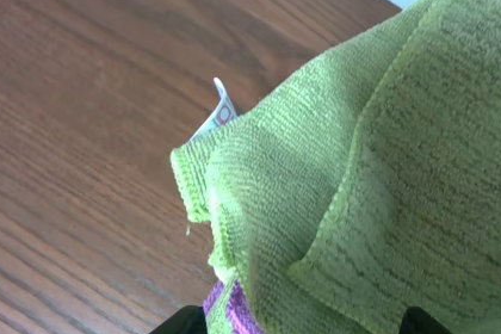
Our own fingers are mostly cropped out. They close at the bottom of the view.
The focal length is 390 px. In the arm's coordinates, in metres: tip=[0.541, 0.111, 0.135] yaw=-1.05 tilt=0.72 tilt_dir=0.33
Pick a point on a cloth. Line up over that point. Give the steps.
Cloth: pixel (444, 177)
Spot straight below the gripper: (281, 317)
Gap right in the image ~ 0.053 m
Gap up in the image ~ 0.046 m
Image right, in the arm's axes = (cos(yaw), sin(yaw)) = (cos(-1.05), sin(-1.05)) = (0.498, -0.867)
Image up, in the arm's axes = (-sin(yaw), cos(yaw)) = (0.867, 0.498)
Move = gap right * image right + gap up * image up = 0.053 * (0.498, -0.867) + 0.046 * (0.867, 0.498) = (0.066, -0.023) m
Goal = tip + move = (0.541, 0.111) + (0.066, -0.023) = (0.607, 0.088) m
Length of the move = sqrt(0.066**2 + (-0.023)**2) = 0.070 m
Lined up to begin with (within 0.02 m)? 0.070 >= 0.02, so no
